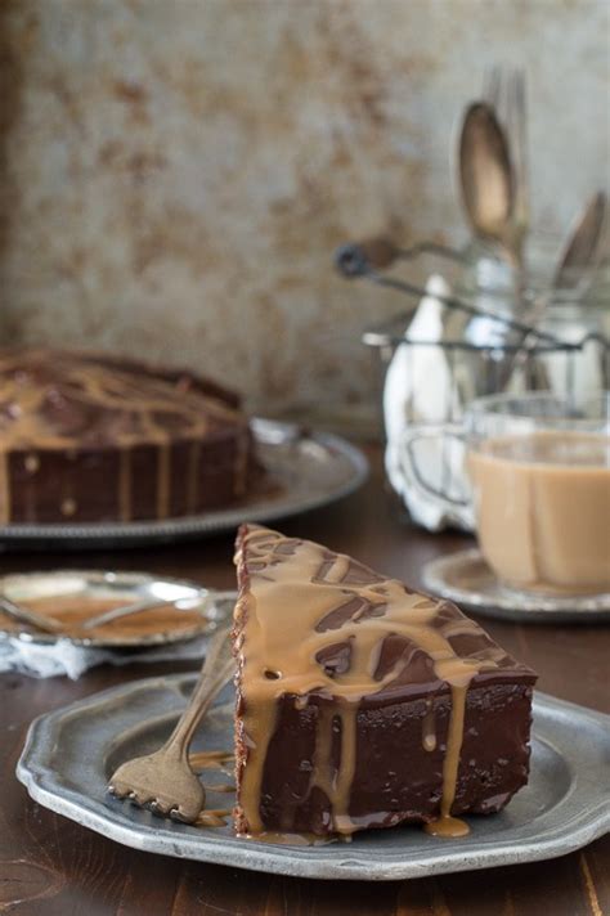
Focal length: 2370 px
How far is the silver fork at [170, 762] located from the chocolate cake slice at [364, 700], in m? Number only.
0.076
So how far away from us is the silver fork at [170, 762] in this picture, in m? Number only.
0.762
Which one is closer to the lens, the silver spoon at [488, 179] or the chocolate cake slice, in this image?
chocolate cake slice
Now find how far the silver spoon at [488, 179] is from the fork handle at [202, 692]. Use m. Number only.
0.508
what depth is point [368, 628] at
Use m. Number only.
0.748
